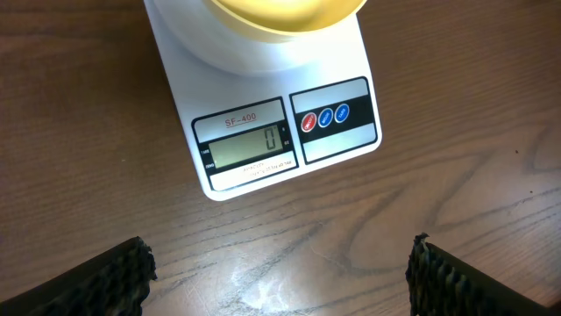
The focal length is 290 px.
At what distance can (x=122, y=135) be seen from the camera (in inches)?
7.97

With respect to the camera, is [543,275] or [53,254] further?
[543,275]

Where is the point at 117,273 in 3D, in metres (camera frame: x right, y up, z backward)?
(-0.048, -0.033, -0.081)

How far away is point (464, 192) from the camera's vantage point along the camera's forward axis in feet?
0.923

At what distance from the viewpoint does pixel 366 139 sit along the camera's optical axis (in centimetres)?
23.5

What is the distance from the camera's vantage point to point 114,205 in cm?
20.2

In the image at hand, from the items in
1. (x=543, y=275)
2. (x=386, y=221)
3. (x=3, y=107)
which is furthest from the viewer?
(x=543, y=275)

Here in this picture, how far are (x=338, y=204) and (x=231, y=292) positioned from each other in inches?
4.44

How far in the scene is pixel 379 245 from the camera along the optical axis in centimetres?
25.7

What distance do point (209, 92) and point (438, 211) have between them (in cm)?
23.7

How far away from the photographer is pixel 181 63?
19.0 centimetres

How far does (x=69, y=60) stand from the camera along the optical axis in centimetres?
19.3

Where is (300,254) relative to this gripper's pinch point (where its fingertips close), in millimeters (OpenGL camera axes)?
(15, -47, -143)

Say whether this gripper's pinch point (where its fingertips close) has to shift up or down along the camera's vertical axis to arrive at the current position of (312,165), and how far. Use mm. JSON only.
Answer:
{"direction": "up", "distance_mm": 28}

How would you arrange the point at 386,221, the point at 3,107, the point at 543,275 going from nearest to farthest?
1. the point at 3,107
2. the point at 386,221
3. the point at 543,275

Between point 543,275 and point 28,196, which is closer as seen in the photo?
point 28,196

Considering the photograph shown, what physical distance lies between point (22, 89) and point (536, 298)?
0.504 metres

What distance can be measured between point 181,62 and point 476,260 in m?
0.327

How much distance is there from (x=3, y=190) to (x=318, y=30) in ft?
0.732

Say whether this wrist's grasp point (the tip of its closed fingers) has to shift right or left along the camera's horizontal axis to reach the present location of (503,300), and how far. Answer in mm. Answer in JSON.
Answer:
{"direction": "right", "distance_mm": 49}

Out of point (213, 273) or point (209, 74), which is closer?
point (209, 74)

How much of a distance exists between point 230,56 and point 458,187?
0.814ft

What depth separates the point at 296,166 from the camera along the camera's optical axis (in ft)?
0.723

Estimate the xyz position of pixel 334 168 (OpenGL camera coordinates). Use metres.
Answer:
(0.044, -0.008, -0.245)

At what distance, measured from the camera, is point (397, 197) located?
26.2 centimetres

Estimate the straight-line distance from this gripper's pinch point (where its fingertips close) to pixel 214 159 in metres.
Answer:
0.121

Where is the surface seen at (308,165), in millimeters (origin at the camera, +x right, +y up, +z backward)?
(20, -6, -223)
